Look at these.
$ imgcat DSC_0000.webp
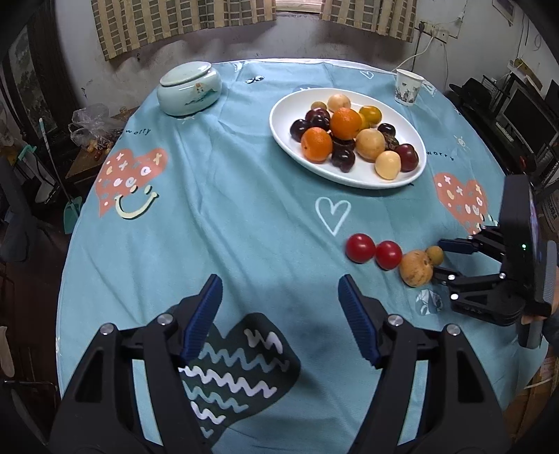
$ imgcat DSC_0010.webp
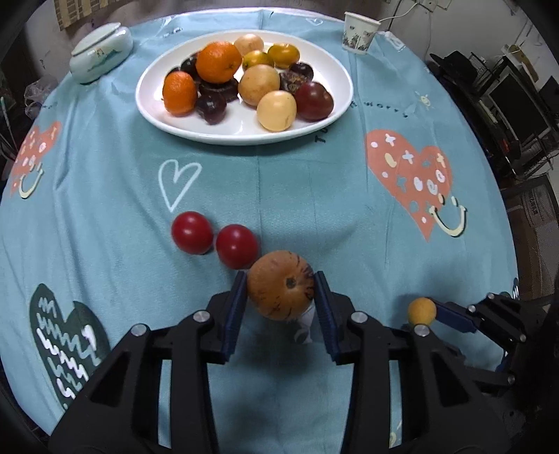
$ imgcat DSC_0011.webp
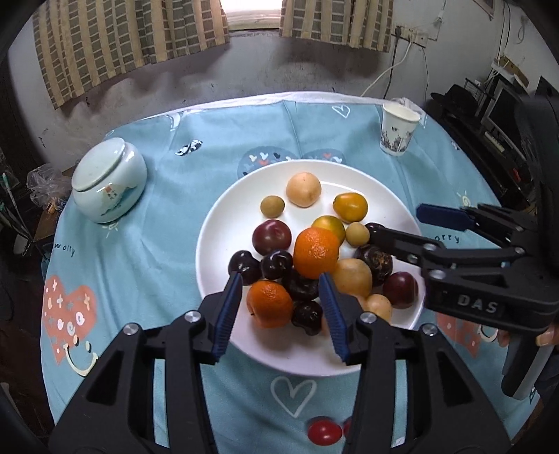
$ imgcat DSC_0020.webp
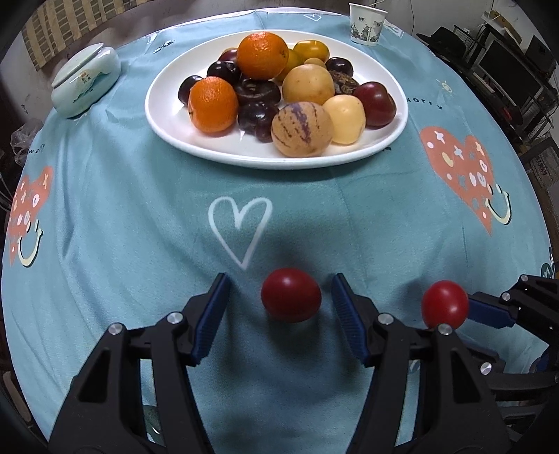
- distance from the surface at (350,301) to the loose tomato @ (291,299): 2.9 centimetres
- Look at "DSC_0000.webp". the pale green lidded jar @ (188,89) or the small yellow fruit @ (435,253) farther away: The pale green lidded jar
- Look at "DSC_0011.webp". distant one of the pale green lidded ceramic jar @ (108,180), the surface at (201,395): The pale green lidded ceramic jar @ (108,180)
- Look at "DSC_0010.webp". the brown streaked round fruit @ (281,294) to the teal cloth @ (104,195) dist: 18.6 centimetres
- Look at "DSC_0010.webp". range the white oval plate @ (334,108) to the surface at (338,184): 8.1 centimetres
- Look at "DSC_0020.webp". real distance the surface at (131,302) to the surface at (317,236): 13.5 centimetres
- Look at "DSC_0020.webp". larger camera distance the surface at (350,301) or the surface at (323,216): The surface at (323,216)
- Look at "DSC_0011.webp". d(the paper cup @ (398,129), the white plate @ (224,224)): 31.6 centimetres
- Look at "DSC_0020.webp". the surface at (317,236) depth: 13.5 centimetres
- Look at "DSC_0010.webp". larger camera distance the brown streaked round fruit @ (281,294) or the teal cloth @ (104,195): The teal cloth
